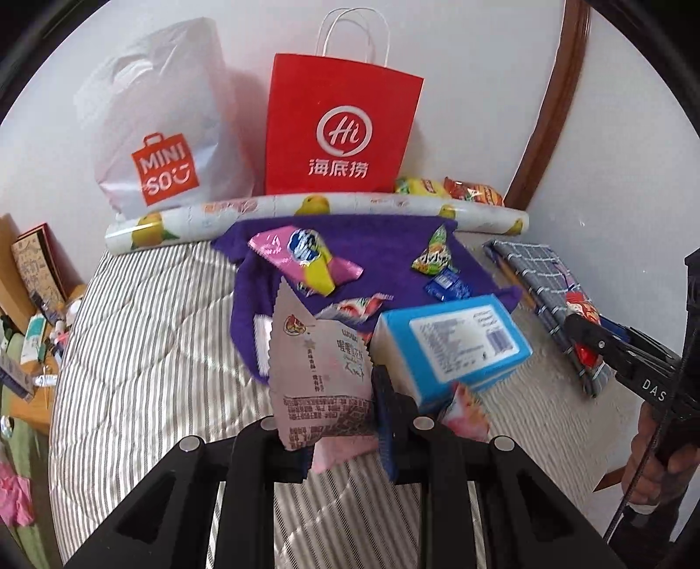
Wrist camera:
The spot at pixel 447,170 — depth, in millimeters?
573 millimeters
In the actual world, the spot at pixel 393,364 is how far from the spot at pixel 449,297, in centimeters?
15.3 centimeters
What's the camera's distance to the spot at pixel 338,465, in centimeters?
19.2 centimeters
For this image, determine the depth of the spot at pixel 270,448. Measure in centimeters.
6.9 centimeters
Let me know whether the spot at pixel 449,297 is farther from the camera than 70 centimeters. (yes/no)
No
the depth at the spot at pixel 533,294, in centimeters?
37.8 centimeters
